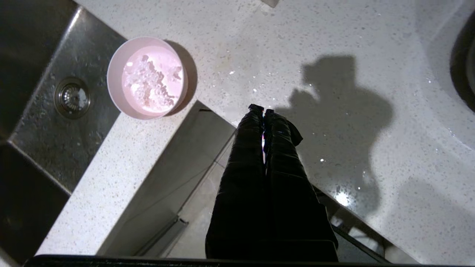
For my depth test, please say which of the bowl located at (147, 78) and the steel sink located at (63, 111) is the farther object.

the steel sink

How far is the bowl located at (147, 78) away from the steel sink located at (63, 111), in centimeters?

47.2 cm

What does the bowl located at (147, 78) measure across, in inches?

4.7 in

